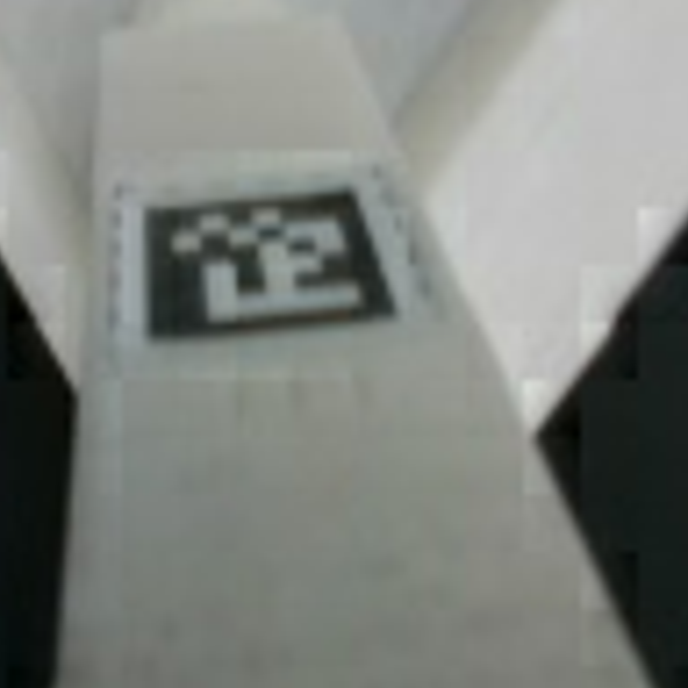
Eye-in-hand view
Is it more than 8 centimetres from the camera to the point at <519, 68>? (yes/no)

yes

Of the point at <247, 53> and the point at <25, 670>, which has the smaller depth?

The point at <247, 53>, by the look of it.

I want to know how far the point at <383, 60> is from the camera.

Looks like 18.4 centimetres.

